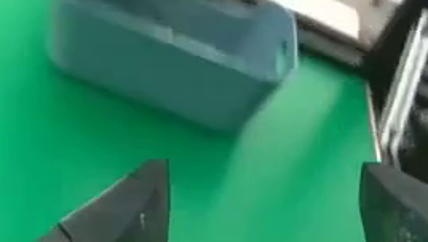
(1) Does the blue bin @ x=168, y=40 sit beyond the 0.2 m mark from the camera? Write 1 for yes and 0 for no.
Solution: 1
